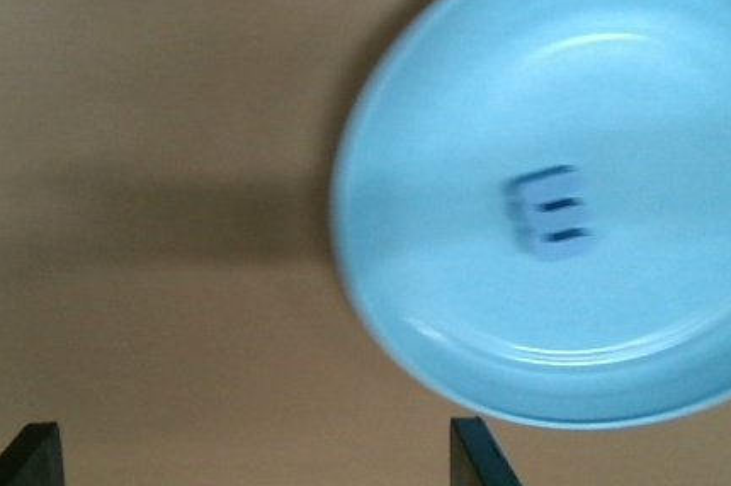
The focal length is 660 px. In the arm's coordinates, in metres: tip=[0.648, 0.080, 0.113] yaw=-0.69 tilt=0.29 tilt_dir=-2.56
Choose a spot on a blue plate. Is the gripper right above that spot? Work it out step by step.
Blue plate: at (706, 357)
Spot straight below the gripper: (295, 227)
Gap right in the image ≈ 0.167 m
Gap up in the image ≈ -0.048 m
Image right, in the arm's axes = (cos(yaw), sin(yaw)) = (cos(-0.69), sin(-0.69)) = (0.771, -0.637)
Image up, in the arm's axes = (-sin(yaw), cos(yaw)) = (0.637, 0.771)
Move = gap right · image right + gap up · image up = 0.167 · (0.771, -0.637) + (-0.048) · (0.637, 0.771) = (0.098, -0.143) m
New position = tip + move = (0.648, 0.080) + (0.098, -0.143) = (0.746, -0.063) m
Length of the move = √(0.098² + (-0.143)²) = 0.173 m
Lined up (within 0.02 m)? 0.173 ≥ 0.02, so no
